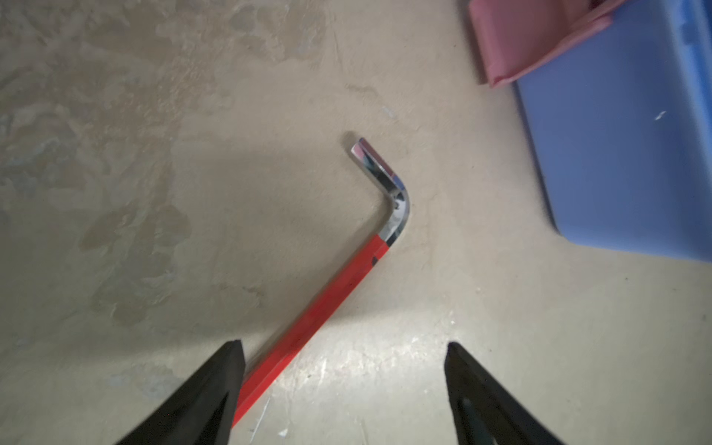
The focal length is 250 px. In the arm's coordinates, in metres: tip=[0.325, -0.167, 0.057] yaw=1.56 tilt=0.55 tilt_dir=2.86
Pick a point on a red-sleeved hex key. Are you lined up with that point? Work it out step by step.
Red-sleeved hex key: at (331, 297)
Where the gripper would land: (329, 324)
Error right in the image ≈ 0.002 m
Error up in the image ≈ 0.013 m
Image right, in the arm's axes = (cos(yaw), sin(yaw)) = (cos(1.56), sin(1.56)) = (0.011, 1.000)
Image up, in the arm's axes = (-sin(yaw), cos(yaw)) = (-1.000, 0.011)
Move = error right × image right + error up × image up = 0.002 × (0.011, 1.000) + 0.013 × (-1.000, 0.011) = (-0.013, 0.002) m
New position = tip + move = (0.325, -0.167) + (-0.013, 0.002) = (0.312, -0.165) m
Distance to move = √((-0.013)² + 0.002²) = 0.013 m
Lined up (within 0.02 m)? 0.013 < 0.02, so yes
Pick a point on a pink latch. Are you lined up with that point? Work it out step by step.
Pink latch: at (512, 38)
Where the gripper would land: (329, 324)
Error right in the image ≈ 0.097 m
Error up in the image ≈ 0.141 m
Image right, in the arm's axes = (cos(yaw), sin(yaw)) = (cos(1.56), sin(1.56)) = (0.011, 1.000)
Image up, in the arm's axes = (-sin(yaw), cos(yaw)) = (-1.000, 0.011)
Move = error right × image right + error up × image up = 0.097 × (0.011, 1.000) + 0.141 × (-1.000, 0.011) = (-0.140, 0.099) m
New position = tip + move = (0.325, -0.167) + (-0.140, 0.099) = (0.185, -0.068) m
Distance to move = √((-0.140)² + 0.099²) = 0.171 m
Lined up (within 0.02 m)? 0.171 ≥ 0.02, so no
